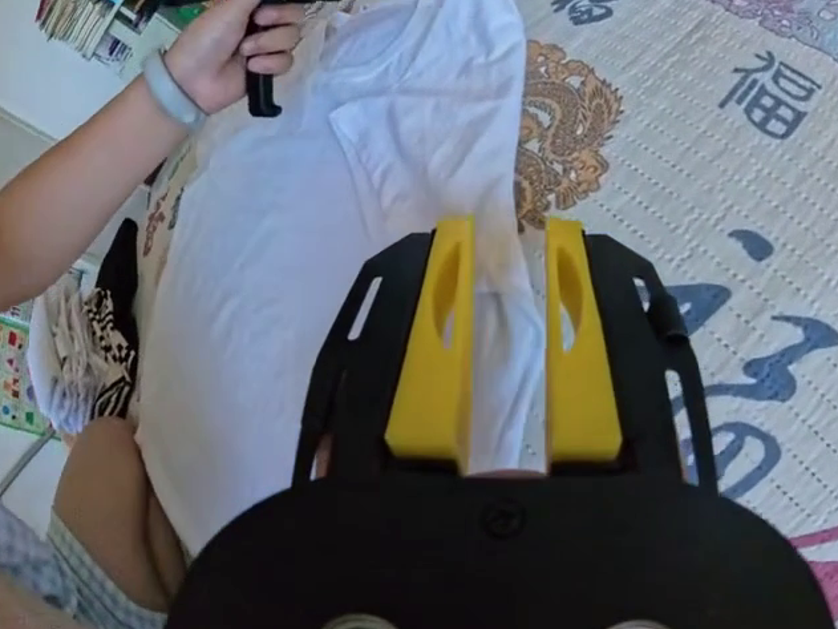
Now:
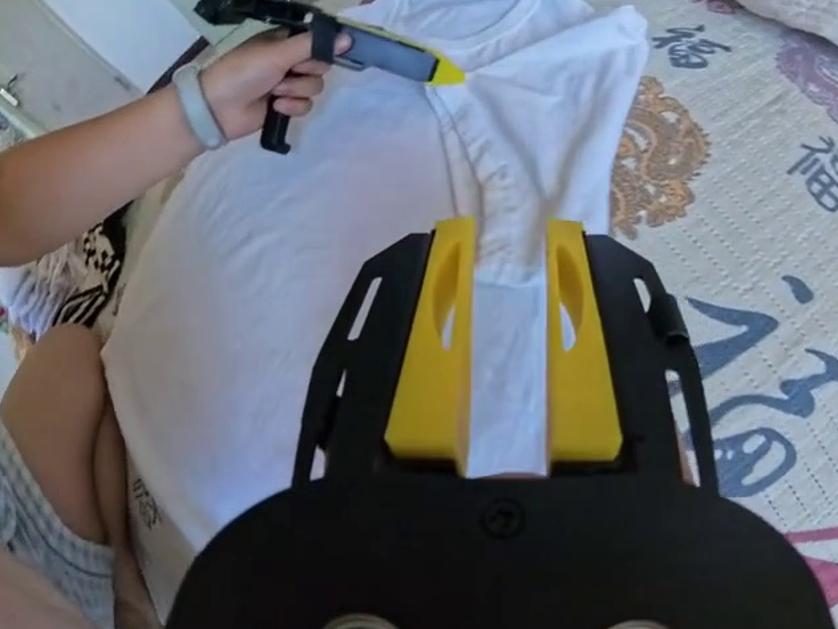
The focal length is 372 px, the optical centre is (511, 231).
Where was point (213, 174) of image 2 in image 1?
[189, 250]
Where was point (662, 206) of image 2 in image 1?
[572, 184]
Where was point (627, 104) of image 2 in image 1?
[522, 84]
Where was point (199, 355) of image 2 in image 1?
[203, 420]
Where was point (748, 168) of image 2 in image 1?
[669, 114]
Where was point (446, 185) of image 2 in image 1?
[360, 221]
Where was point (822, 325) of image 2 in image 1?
[791, 281]
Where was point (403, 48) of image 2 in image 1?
moved
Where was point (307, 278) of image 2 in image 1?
[268, 332]
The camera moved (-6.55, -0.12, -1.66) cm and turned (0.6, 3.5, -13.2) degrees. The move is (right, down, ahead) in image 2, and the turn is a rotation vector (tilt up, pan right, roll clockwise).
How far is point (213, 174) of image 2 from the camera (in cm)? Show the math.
Same point in image 1: (189, 250)
Lens distortion: too large to triangulate
Depth: about 35.5 cm
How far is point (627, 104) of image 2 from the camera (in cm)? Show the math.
Same point in image 1: (522, 84)
Lens distortion: small
Without the rotation = (522, 84) rotated by (-0.6, -3.5, 13.2) degrees = (532, 93)
Parallax in x = 532 - 627 = -95 px
Pixels from centre = 532 - 511 = 21 px
Depth = (focal length * move right - pixels from centre * move ahead) / parallax = (372 * (-6.55) - 21 * (-1.66)) / (-95) = (-2436.6 - (-34.86)) / (-95) = -2401.74 / (-95) = 25.3 cm
